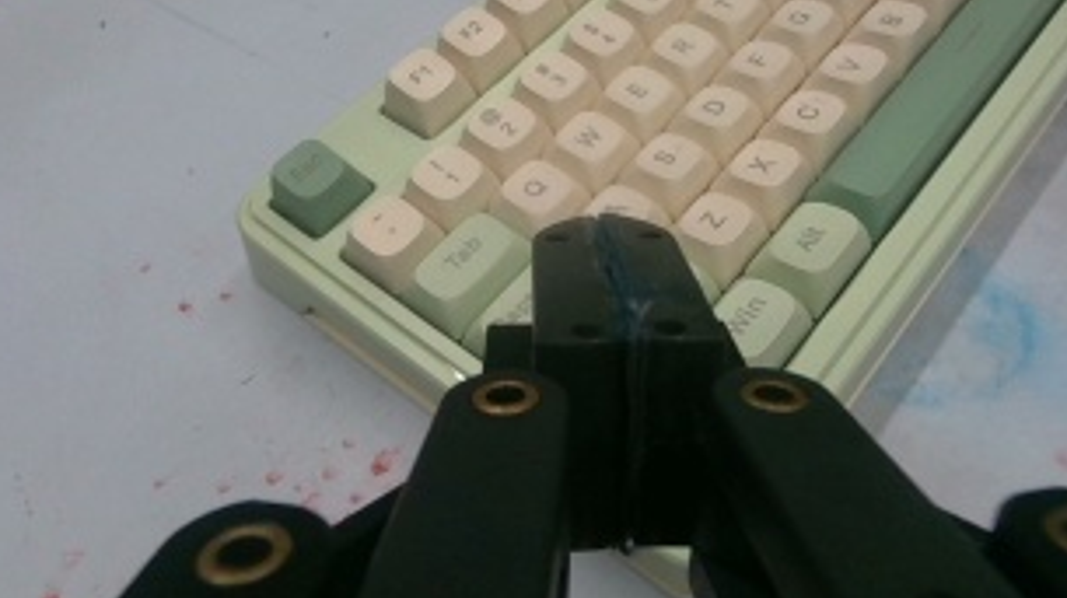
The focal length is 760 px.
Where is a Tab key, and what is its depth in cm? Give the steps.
Location: (463, 257)
Edges: (427, 315), (507, 227)
Apparent size = sqrt((507 - 427)^2 + (315 - 227)^2) = 119 px
Physical size: about 2.6 cm
Distance from the camera = focal length * physical size / apparent size = 760 * 2.6 / 119 = 16.6 cm
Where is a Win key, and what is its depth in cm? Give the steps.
Location: (764, 319)
Edges: (732, 289), (793, 351)
Apparent size = sqrt((793 - 732)^2 + (351 - 289)^2) = 87 px
Physical size: about 1.7 cm
Distance from the camera = focal length * physical size / apparent size = 760 * 1.7 / 87 = 14.9 cm
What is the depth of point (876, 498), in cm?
6.5
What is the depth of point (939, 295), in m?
0.175
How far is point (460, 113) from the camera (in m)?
0.192
